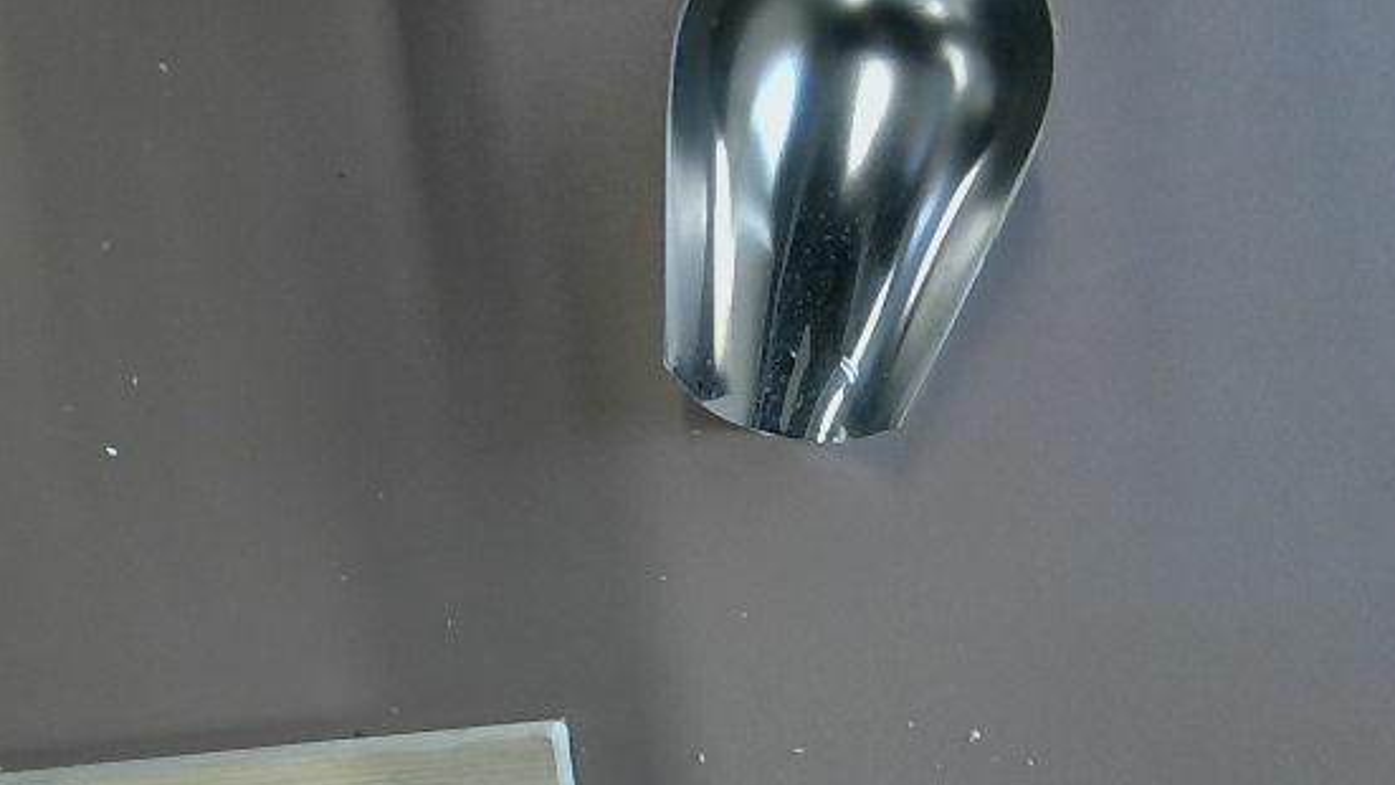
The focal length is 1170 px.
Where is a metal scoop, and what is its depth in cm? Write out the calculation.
Pixel: (864, 36)
Endpoints: (668, 130), (1019, 180)
Size in pixels = sqrt((1019 - 668)^2 + (180 - 130)^2) = 355 px
Physical size: about 9.2 cm
Distance from the camera = focal length * physical size / size in pixels = 1170 * 9.2 / 355 = 30.3 cm
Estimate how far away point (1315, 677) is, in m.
0.330
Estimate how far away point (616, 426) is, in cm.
34.8
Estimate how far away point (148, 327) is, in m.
0.362
